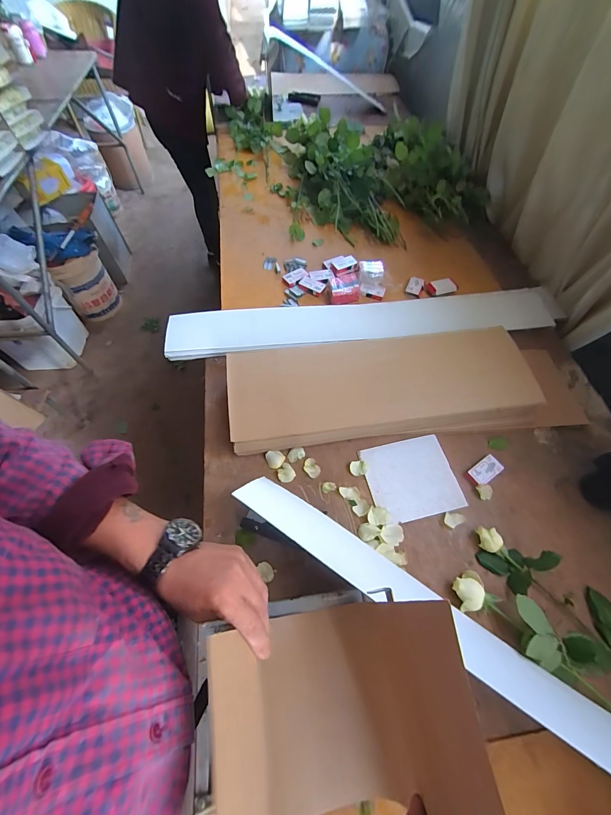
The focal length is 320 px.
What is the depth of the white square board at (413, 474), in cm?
64.1
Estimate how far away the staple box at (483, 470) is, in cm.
65.1
